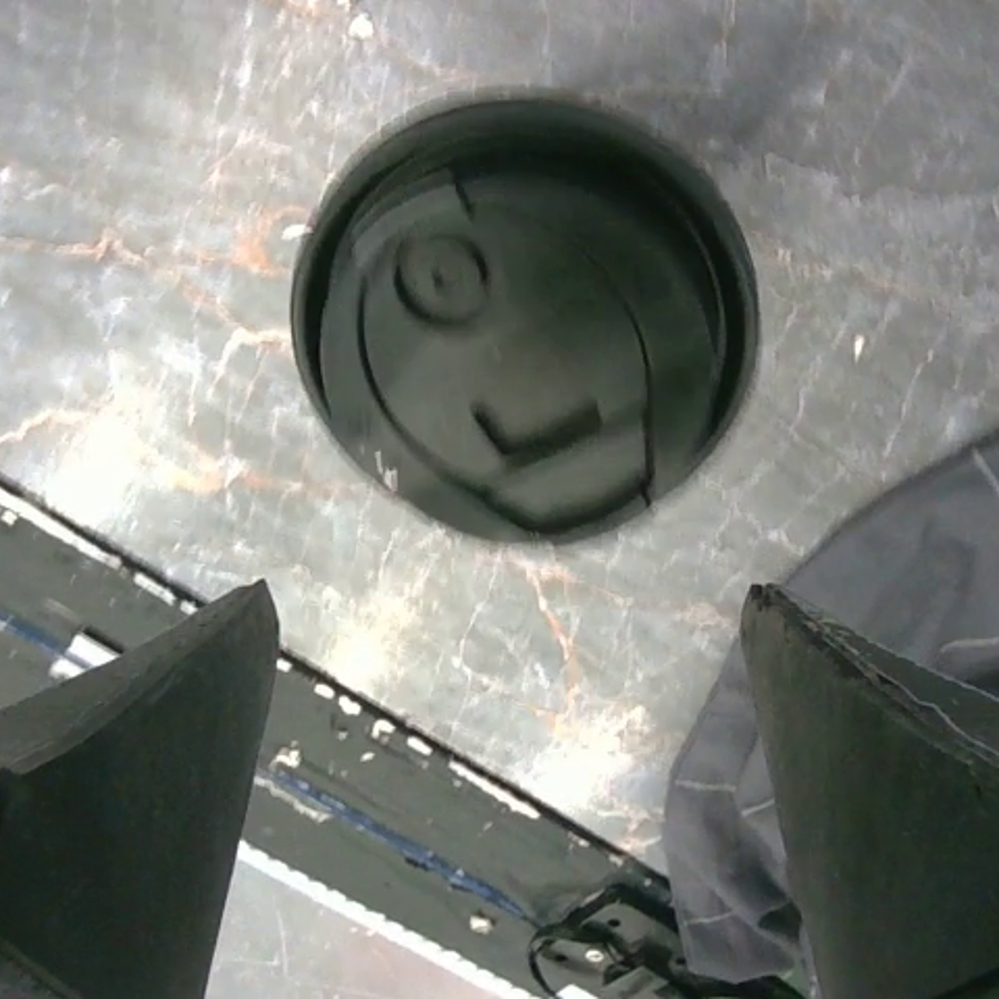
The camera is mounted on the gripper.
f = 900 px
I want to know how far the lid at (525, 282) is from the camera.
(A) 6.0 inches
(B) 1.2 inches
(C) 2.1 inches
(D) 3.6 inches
A

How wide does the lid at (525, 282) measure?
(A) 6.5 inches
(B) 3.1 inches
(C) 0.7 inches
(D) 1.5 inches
B

